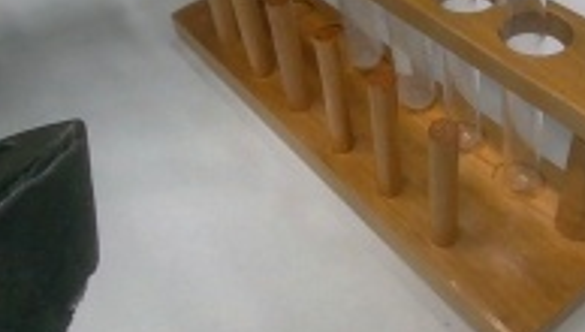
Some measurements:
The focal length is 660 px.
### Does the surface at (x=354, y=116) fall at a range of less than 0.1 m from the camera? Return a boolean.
false

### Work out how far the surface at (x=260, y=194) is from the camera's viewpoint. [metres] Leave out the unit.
0.279

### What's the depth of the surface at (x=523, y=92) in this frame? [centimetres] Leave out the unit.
18.6

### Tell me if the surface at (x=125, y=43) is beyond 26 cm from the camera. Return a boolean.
true

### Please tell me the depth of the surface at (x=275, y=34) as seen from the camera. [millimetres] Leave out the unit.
255

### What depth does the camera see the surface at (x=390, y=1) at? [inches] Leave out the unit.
8.7

